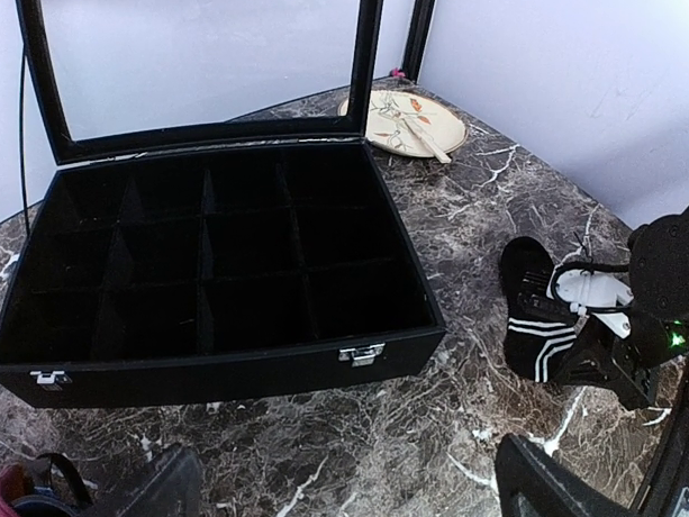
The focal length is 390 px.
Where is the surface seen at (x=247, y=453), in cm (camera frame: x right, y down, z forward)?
(-7.3, 14.8, 26.1)

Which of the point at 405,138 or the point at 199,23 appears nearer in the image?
the point at 199,23

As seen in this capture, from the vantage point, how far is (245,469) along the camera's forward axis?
25.3 centimetres

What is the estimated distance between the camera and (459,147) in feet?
1.882

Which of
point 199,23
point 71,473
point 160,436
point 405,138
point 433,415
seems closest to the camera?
point 71,473

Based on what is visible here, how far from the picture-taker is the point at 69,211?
35.6cm

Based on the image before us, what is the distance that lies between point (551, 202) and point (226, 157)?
1.466ft

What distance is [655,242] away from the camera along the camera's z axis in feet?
0.524

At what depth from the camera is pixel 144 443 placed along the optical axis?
25.2 centimetres

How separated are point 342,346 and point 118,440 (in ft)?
0.656

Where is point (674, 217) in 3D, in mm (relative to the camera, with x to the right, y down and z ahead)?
(175, -22, 152)

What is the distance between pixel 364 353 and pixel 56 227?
0.336m

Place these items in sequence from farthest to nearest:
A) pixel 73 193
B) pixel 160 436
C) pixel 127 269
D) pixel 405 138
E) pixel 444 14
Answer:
pixel 444 14 → pixel 405 138 → pixel 73 193 → pixel 127 269 → pixel 160 436

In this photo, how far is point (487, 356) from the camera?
338 mm

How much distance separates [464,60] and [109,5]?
65.6 cm

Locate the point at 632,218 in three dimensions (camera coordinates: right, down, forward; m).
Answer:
(0.520, -0.073, 0.562)

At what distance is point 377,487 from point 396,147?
0.427 metres

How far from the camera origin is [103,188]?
36.5cm

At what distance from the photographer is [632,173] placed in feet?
1.736

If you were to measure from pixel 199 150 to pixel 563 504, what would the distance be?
40.5 cm

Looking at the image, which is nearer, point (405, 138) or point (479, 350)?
point (479, 350)

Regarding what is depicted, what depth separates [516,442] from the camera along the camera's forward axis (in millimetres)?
80

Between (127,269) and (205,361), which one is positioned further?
(127,269)
